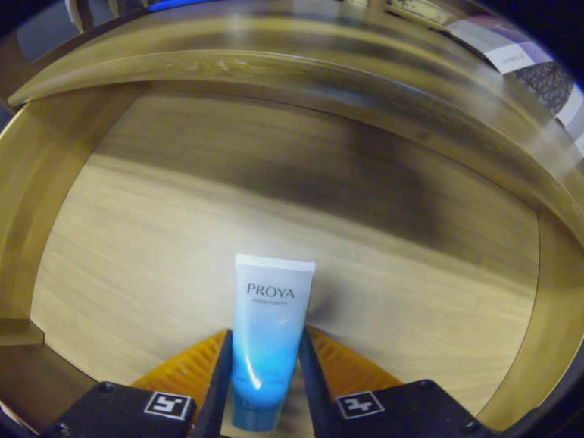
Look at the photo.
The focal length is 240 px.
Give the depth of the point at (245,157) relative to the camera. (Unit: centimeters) Around 17.2 centimeters
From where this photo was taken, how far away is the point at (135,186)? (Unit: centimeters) Around 15.6 centimeters
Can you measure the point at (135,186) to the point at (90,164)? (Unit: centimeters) Around 7.0 centimeters
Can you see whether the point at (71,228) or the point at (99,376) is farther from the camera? The point at (71,228)
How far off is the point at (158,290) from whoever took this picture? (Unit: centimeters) Around 13.3 centimeters
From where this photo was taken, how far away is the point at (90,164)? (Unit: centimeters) Around 15.8 centimeters
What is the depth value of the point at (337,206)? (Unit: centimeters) Around 16.5 centimeters
